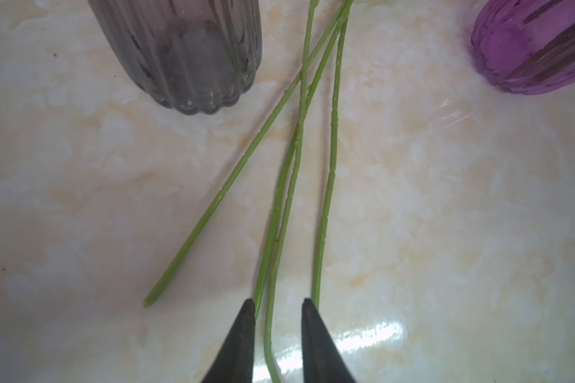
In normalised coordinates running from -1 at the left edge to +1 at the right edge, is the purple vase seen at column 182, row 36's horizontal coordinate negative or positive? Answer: negative
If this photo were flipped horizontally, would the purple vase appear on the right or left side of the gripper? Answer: right
